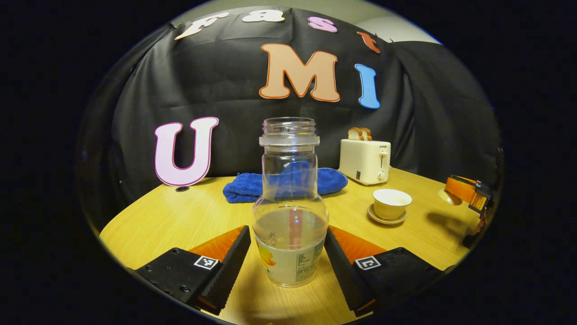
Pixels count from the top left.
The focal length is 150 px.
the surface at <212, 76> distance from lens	47.4cm
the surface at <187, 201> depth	34.6cm
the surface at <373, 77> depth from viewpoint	61.8cm
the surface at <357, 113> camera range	67.9cm
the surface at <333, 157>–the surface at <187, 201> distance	67.4cm
